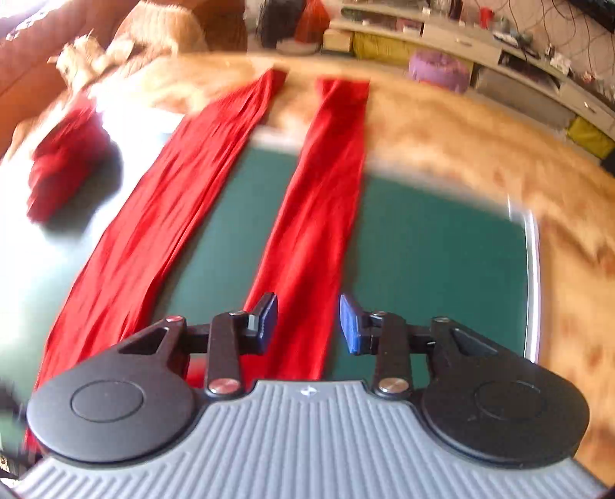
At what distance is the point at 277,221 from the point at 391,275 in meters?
0.138

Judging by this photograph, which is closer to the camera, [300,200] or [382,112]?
[300,200]

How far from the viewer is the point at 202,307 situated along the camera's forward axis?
27.4 cm

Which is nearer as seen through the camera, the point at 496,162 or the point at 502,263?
the point at 502,263

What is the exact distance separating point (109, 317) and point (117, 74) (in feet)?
3.612

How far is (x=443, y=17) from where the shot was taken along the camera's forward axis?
1241mm

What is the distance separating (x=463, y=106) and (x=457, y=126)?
0.294ft

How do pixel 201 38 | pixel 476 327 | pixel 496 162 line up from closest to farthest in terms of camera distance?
pixel 476 327 < pixel 496 162 < pixel 201 38

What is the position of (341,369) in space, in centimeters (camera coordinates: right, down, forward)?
(2.9, 12.2, 24.1)

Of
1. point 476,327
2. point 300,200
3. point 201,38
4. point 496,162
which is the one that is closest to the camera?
point 476,327

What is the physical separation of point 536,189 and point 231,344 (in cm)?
52.7

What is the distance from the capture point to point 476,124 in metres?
0.461

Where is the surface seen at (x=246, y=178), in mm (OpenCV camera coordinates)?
(-83, -74, 362)

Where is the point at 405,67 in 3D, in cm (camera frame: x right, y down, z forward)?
(61.4, -107.8, 153.9)

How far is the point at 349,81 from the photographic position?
1.657 feet

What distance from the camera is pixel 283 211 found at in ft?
1.066

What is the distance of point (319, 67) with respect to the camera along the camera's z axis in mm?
559

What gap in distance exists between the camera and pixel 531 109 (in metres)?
1.321

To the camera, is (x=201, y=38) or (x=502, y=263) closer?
(x=502, y=263)

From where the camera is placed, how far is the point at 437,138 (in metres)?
0.431

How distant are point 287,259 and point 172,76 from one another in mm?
605

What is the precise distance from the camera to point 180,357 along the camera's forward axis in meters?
0.072

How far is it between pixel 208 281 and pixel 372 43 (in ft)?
5.965
